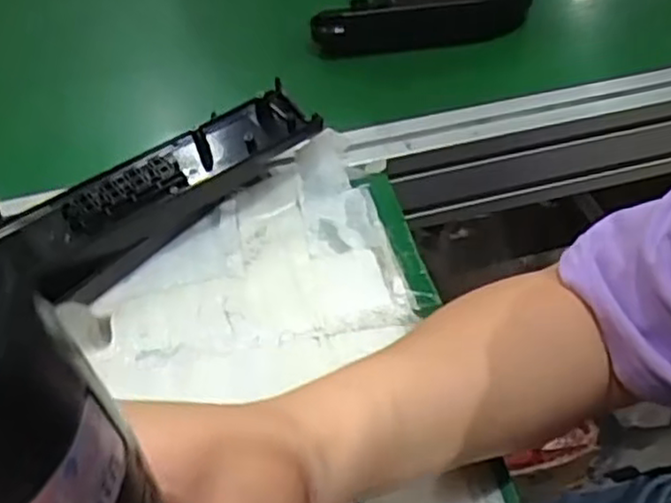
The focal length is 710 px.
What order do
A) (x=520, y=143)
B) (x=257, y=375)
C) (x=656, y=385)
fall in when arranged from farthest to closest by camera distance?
(x=520, y=143) > (x=257, y=375) > (x=656, y=385)

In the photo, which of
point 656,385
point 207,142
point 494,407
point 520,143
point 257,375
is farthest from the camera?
point 520,143

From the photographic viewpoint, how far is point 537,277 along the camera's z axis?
0.350 meters

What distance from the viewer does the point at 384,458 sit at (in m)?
0.230

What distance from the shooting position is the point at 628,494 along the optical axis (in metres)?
0.519

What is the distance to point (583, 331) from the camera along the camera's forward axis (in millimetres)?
317

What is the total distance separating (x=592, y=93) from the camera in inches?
21.09

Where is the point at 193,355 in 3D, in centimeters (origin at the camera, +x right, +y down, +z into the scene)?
(-7.7, 5.6, 39.4)

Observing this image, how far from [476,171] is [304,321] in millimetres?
206

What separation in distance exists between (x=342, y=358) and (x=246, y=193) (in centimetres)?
14.1

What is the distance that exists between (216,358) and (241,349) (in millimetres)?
14

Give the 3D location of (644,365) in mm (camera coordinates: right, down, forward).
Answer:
(139, 51, 313)

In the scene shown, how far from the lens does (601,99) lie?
52.3cm

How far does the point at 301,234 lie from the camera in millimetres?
449

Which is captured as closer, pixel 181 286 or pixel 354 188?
pixel 181 286

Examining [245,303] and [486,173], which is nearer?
[245,303]

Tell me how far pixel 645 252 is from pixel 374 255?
0.170 meters

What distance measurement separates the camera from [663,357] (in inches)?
12.09

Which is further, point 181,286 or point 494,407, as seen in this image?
point 181,286

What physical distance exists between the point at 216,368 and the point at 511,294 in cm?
16.3

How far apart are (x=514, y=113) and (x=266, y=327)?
25.7cm

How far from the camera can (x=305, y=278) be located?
0.423 m

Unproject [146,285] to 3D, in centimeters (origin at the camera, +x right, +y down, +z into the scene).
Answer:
(-11.1, 2.0, 42.7)
